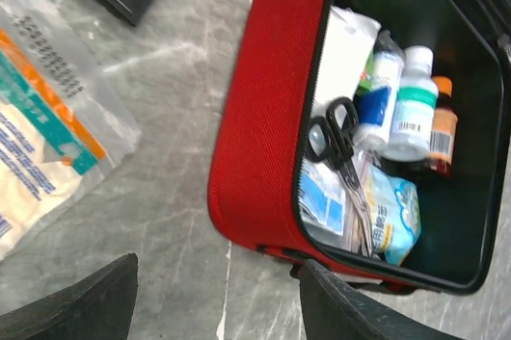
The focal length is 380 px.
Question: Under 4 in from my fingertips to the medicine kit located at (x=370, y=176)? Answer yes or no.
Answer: No

